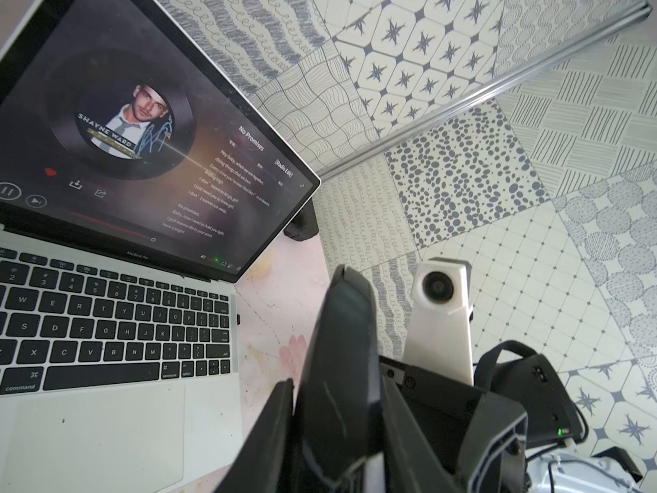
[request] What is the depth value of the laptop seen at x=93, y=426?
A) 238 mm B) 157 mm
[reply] A) 238 mm
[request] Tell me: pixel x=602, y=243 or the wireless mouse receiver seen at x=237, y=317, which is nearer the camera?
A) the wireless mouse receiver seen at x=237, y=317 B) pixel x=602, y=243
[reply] A) the wireless mouse receiver seen at x=237, y=317
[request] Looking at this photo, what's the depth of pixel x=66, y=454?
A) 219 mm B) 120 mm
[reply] A) 219 mm
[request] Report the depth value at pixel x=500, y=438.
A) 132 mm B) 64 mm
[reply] A) 132 mm
